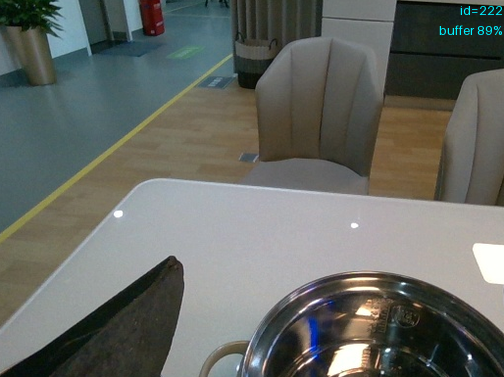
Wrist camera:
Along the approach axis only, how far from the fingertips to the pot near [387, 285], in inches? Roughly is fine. 9
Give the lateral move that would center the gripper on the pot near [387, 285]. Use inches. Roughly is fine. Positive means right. +3
